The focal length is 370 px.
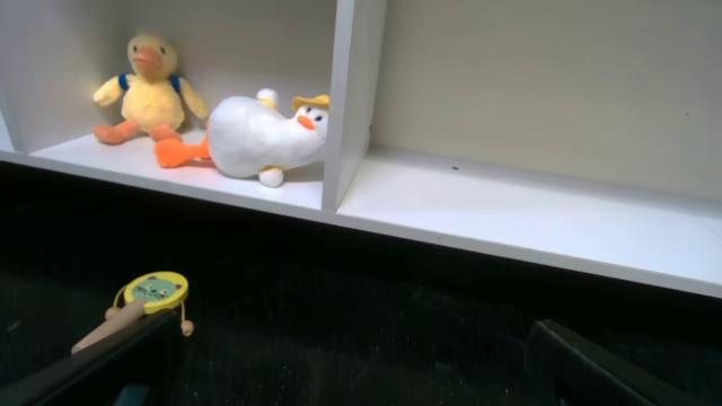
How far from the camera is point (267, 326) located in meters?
0.309

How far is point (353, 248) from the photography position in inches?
16.62

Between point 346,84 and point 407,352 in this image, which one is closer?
point 346,84

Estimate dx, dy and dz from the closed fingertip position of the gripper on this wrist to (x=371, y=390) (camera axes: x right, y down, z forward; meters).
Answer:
(0.009, 0.104, 0.168)

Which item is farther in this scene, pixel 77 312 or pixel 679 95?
pixel 679 95

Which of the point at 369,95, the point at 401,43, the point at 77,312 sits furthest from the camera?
the point at 401,43

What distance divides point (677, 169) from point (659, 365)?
259 millimetres

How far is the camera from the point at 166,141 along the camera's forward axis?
0.372 meters

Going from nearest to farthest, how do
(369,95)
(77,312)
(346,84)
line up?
(346,84) → (77,312) → (369,95)

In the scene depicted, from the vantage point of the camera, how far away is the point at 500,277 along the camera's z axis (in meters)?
0.402

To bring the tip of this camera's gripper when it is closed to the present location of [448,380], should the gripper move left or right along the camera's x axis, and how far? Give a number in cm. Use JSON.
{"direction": "right", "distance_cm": 6.8}

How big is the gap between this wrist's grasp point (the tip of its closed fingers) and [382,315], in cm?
24.7

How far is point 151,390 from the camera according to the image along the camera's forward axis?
83 millimetres

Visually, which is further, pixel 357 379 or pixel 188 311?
pixel 188 311

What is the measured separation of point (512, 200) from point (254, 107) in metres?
0.275

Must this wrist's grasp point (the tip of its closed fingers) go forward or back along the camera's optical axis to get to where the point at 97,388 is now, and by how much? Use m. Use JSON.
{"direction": "back", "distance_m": 0.034}

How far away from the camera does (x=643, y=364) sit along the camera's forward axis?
0.315 metres

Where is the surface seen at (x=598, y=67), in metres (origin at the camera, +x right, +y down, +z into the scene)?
(0.270, -0.158, 0.414)

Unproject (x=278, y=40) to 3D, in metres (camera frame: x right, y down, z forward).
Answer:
(-0.098, -0.201, 0.444)

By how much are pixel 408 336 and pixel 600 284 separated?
9.66 inches

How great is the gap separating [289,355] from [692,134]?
0.506 metres

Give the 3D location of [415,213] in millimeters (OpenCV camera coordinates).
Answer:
(51, 6, 335)

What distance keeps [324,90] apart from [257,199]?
7.70 inches

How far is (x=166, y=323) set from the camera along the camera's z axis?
0.292ft

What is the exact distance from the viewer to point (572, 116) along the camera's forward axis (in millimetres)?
441

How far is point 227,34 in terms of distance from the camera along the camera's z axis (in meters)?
0.451
